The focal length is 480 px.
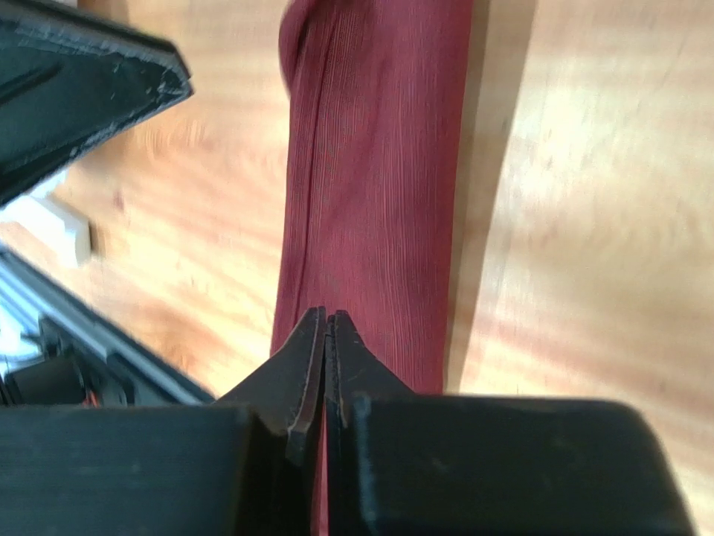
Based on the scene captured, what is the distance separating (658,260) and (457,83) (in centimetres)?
8.4

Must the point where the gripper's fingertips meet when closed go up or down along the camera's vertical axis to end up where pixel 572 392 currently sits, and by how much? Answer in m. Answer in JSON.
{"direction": "down", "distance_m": 0.027}

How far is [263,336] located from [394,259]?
119 mm

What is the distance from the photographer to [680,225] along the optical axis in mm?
142

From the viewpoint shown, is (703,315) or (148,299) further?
(148,299)

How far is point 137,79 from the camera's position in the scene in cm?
13.5

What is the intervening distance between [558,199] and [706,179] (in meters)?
0.04

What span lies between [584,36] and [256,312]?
20.5 centimetres

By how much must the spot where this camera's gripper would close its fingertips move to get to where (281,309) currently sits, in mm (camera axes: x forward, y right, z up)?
(98, -29, -5)

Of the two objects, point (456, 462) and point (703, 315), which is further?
point (703, 315)

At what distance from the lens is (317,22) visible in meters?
0.19

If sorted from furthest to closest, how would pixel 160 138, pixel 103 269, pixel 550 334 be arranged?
1. pixel 103 269
2. pixel 160 138
3. pixel 550 334

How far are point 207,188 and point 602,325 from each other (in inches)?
8.44

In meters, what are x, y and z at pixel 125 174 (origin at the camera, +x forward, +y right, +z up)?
(0.335, -0.168, 0.068)

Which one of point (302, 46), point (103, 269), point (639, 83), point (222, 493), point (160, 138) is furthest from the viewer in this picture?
point (103, 269)

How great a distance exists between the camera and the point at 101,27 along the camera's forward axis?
0.437 ft

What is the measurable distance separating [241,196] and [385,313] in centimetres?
11.2

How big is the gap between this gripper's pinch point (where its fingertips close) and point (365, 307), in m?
0.06

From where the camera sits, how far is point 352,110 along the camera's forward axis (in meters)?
0.20

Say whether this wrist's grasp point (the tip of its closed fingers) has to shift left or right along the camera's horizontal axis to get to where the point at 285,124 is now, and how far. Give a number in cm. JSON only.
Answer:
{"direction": "left", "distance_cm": 2.3}

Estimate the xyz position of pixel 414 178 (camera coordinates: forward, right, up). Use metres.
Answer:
(0.179, 0.021, 0.033)

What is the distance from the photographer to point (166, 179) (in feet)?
0.99

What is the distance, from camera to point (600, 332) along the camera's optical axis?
0.534 ft

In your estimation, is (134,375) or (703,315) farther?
(134,375)

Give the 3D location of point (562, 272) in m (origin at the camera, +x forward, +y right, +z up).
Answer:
(0.165, 0.069, -0.001)

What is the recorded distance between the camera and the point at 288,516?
2.41 inches

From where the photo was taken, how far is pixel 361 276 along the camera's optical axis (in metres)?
0.21
